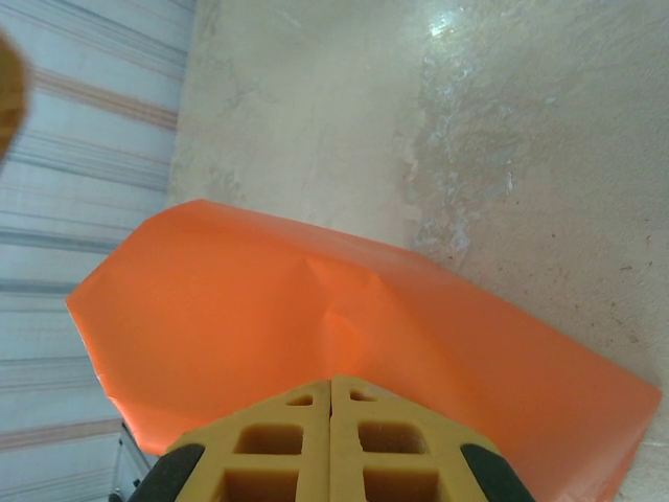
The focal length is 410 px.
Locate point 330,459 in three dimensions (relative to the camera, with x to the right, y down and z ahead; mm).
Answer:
(0, 31, 61)

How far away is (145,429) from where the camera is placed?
0.128 metres

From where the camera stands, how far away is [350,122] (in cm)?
33.7

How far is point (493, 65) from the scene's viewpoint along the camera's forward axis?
24.5 cm

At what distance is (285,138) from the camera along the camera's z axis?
1.343 ft

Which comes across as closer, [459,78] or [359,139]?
[459,78]

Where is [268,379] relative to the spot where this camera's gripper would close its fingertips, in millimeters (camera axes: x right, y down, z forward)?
(-20, 5, 29)

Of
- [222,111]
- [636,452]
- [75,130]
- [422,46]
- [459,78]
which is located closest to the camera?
[636,452]

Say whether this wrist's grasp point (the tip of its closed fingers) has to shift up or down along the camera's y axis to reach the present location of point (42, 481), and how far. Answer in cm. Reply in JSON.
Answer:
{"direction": "down", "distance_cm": 33.0}

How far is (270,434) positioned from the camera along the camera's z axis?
73mm

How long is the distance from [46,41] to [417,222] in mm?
611

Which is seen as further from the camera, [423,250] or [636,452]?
[423,250]

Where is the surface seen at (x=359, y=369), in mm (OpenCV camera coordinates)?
(8, 34, 116)

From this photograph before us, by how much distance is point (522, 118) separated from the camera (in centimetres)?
22.8

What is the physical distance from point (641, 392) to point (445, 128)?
177 millimetres

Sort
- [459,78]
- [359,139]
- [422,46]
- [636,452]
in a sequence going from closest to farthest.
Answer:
[636,452] → [459,78] → [422,46] → [359,139]

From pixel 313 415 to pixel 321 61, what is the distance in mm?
366

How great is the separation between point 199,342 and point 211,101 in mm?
503

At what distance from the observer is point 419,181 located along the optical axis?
277 millimetres

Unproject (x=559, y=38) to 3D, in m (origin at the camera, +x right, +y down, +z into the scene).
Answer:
(0.121, -0.112, 0.217)

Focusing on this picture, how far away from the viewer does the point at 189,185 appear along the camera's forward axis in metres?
0.585

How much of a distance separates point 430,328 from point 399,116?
211 millimetres

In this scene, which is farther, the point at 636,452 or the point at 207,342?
the point at 636,452

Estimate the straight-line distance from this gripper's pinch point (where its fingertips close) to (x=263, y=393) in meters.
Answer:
0.035

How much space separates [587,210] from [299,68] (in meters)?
0.304

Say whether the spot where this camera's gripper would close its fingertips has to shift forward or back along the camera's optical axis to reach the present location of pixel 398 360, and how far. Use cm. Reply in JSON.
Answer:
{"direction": "forward", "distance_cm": 2.1}

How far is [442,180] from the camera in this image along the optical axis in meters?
0.263
